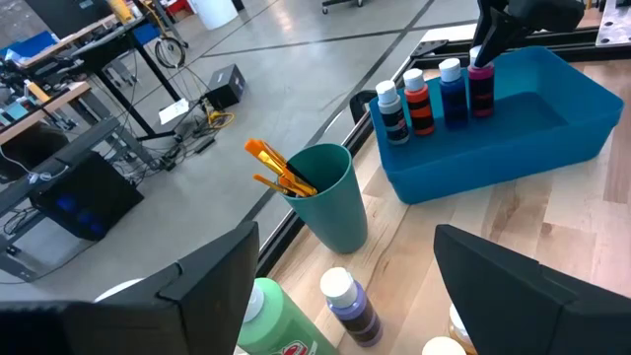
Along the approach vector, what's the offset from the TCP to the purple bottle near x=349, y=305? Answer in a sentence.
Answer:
The forward offset of the purple bottle near x=349, y=305 from the gripper's fingertips along the gripper's axis is 11.6 centimeters.
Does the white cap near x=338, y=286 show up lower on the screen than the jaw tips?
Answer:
Yes.
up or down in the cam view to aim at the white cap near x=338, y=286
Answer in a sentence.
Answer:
Aiming the end effector at the white cap near x=338, y=286 requires, in the camera image, a move down.
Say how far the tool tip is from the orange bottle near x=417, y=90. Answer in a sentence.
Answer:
From the end effector fingertips to the orange bottle near x=417, y=90 it is 39.9 centimeters.
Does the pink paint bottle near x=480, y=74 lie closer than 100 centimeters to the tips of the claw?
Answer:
yes
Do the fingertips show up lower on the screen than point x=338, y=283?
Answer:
No.
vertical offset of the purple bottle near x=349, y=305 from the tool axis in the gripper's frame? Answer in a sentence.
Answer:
In the end effector frame, the vertical misalignment between the approach axis and the purple bottle near x=349, y=305 is 13.1 centimeters down.
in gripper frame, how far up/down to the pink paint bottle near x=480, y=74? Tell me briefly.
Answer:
Move the gripper 4.4 centimeters up.
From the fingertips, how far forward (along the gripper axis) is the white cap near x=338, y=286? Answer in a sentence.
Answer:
Along the tool axis, the white cap near x=338, y=286 sits beyond the tool tip by 11.6 centimeters.
